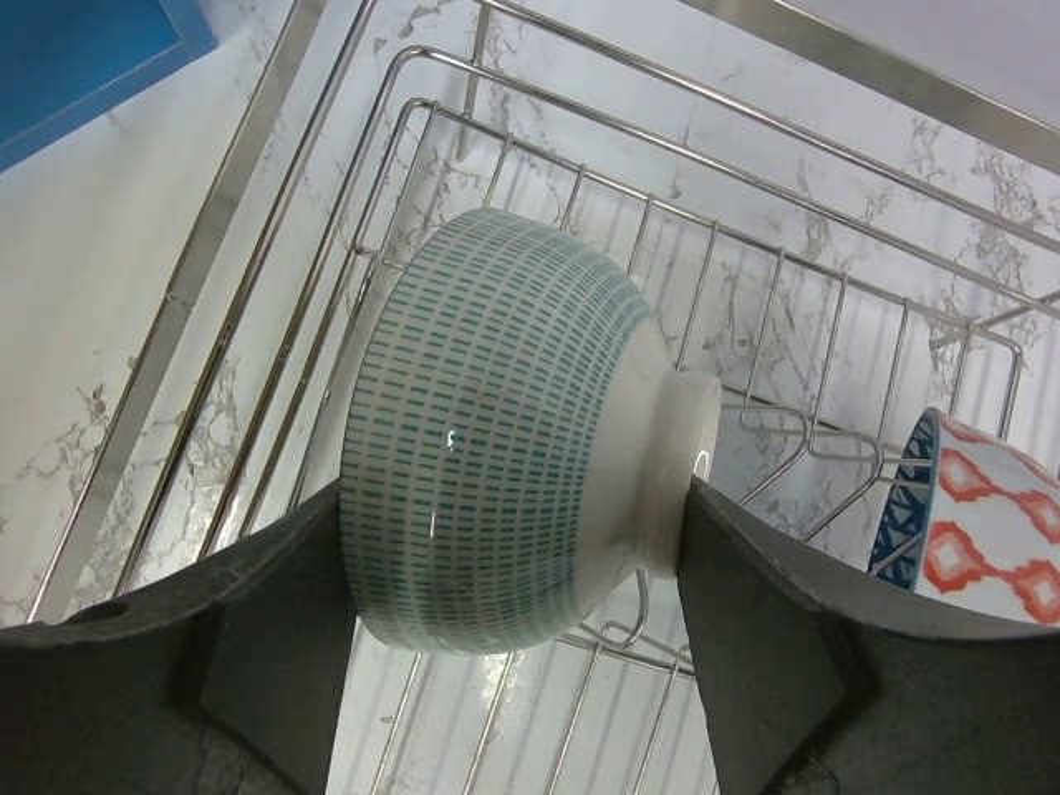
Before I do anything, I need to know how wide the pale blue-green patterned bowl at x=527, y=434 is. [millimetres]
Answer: Something like 66 mm.
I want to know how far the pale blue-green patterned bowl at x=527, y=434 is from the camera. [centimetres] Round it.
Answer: Looks like 11 cm.
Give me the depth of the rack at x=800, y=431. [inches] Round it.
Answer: It's about 11 in away.
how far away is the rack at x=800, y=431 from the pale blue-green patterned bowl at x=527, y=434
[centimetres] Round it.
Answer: Best guess: 21 cm.
